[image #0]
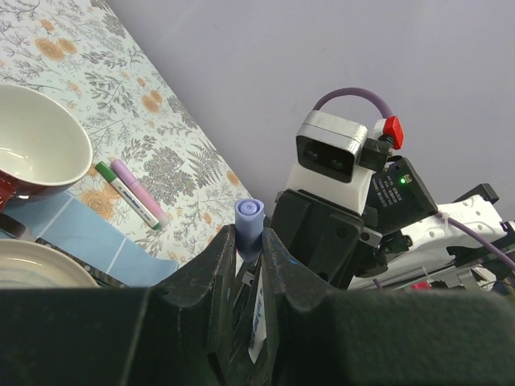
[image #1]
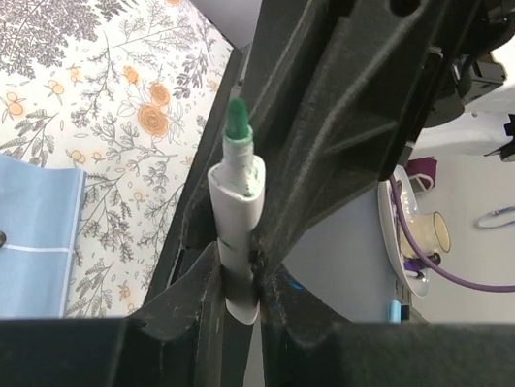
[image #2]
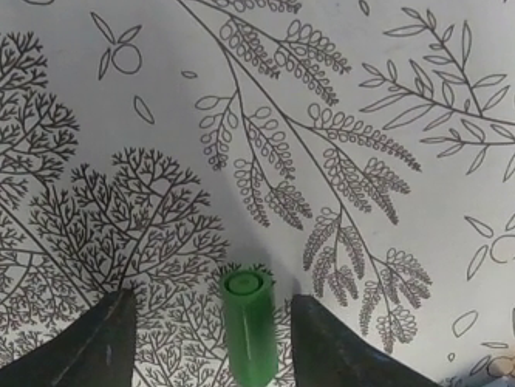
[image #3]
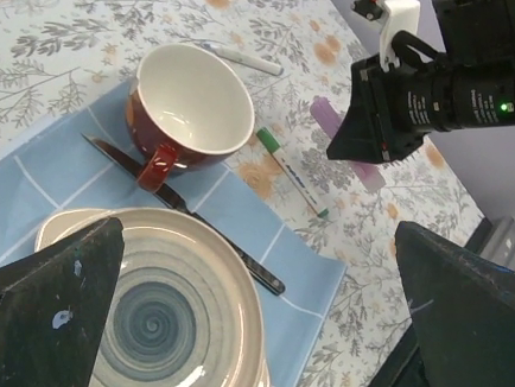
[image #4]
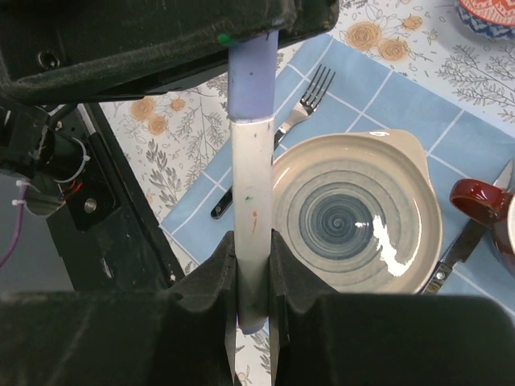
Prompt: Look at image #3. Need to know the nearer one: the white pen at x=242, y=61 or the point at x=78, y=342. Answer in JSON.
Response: {"value": "point at x=78, y=342"}

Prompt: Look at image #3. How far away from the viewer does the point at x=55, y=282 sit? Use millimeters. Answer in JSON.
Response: {"value_mm": 104}

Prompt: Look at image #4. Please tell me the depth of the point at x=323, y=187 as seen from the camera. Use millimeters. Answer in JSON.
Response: {"value_mm": 335}

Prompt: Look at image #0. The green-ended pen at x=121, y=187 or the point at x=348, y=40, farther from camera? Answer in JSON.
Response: {"value": "point at x=348, y=40"}

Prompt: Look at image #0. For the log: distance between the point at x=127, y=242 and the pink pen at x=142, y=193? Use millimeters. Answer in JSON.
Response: {"value_mm": 77}

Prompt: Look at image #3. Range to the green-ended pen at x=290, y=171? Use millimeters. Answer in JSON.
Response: {"value_mm": 526}

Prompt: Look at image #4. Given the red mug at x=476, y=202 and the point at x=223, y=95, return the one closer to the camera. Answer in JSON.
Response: {"value": "red mug at x=476, y=202"}

